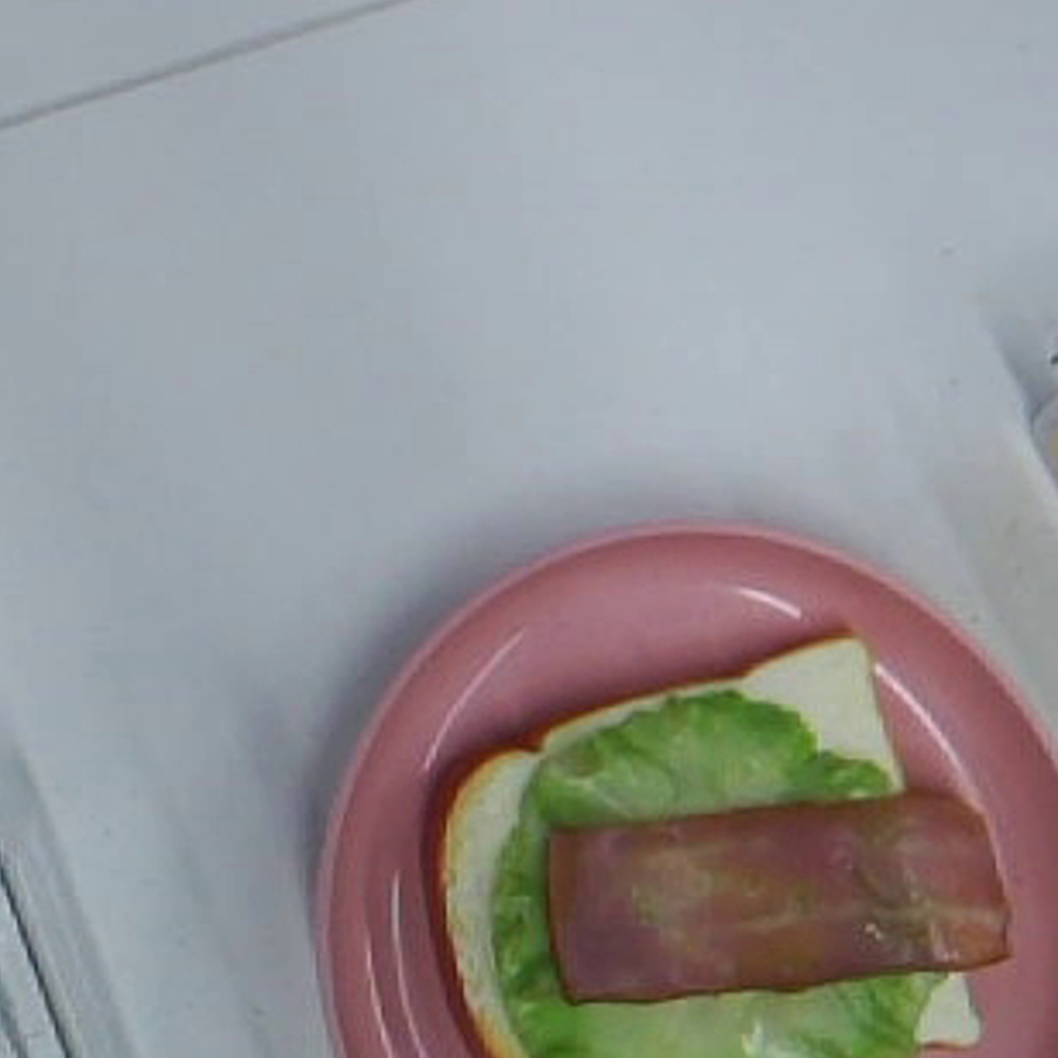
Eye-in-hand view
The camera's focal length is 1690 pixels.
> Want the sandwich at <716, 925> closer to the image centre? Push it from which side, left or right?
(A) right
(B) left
A
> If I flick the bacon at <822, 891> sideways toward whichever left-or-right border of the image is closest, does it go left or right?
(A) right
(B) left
A
